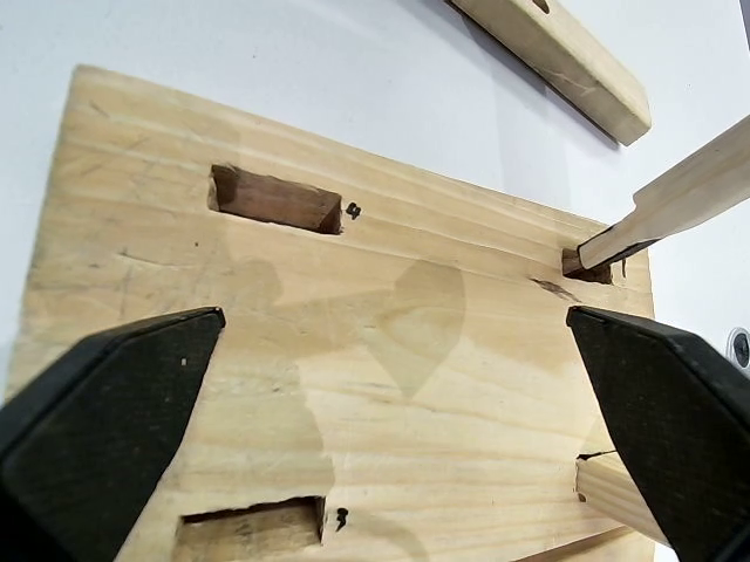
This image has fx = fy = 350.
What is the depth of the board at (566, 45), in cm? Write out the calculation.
Real size ≈ 3.5 cm
Opposite edges: (541, 76), (583, 25)
Size in pixels = sqrt((583 - 541)^2 + (76 - 25)^2) = 66 px
Depth = focal length * real size / size in pixels = 350 * 3.5 / 66 = 18.6 cm
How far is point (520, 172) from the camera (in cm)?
18.0
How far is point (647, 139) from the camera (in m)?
0.230
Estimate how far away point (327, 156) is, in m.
0.119
